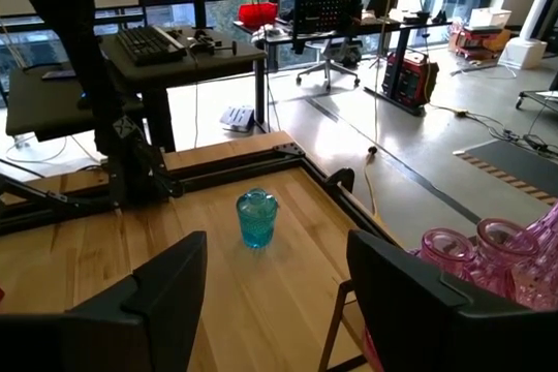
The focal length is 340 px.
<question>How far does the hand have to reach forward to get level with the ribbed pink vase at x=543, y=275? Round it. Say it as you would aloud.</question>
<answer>Thirteen centimetres</answer>
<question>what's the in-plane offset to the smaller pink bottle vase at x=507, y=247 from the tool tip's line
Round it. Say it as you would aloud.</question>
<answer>Seventeen centimetres to the right, seven centimetres down</answer>
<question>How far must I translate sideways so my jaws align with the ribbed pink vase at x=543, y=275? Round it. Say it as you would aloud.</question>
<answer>Twenty-three centimetres to the right</answer>
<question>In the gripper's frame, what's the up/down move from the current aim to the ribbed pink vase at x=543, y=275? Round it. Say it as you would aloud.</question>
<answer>Ten centimetres down</answer>
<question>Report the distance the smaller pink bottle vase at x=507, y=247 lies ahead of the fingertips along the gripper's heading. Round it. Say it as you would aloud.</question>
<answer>Eleven centimetres</answer>
